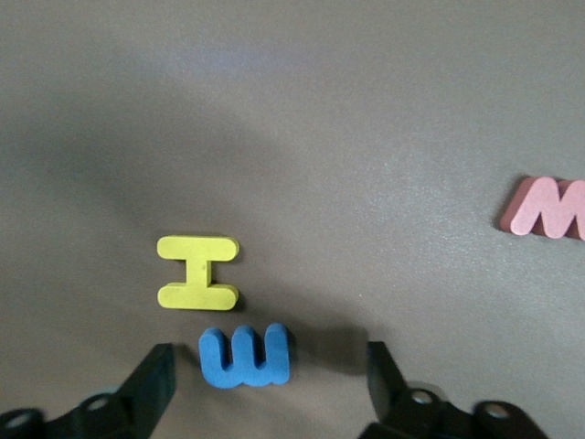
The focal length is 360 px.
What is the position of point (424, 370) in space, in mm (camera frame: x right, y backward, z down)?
(58, -155, 66)

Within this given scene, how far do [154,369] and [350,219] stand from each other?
0.10 m

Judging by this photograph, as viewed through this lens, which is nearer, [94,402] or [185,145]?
[94,402]

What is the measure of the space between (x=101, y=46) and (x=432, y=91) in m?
0.14

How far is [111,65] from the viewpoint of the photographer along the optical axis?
143 millimetres

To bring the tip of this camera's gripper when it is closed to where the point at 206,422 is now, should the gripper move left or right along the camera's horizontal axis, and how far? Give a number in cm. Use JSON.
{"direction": "left", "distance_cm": 2.9}

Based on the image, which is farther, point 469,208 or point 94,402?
point 469,208

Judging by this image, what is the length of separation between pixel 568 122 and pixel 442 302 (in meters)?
0.09

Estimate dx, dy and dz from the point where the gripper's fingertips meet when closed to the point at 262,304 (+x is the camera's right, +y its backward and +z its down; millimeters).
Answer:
(-3, 11, -24)

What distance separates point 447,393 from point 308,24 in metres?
0.17

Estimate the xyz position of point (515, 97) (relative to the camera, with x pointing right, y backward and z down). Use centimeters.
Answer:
(9.1, -14.4, -5.1)

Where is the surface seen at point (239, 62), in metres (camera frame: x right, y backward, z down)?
(-0.023, -0.143, -0.064)

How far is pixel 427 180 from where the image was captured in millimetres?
147

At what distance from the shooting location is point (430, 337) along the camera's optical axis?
15.4 cm

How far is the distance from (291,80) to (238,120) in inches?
1.06

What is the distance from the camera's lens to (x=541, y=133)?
0.477ft

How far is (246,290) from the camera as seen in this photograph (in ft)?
0.50

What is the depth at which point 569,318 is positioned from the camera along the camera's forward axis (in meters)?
0.15

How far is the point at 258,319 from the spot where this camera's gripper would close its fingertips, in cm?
2.1

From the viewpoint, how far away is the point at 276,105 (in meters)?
0.14

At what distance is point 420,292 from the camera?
0.15 m

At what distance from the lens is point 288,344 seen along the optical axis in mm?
154

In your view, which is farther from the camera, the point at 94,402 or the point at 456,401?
the point at 456,401

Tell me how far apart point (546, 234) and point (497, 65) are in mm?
72

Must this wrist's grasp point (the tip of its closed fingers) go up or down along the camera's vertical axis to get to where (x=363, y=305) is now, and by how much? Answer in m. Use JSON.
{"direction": "up", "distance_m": 0.023}
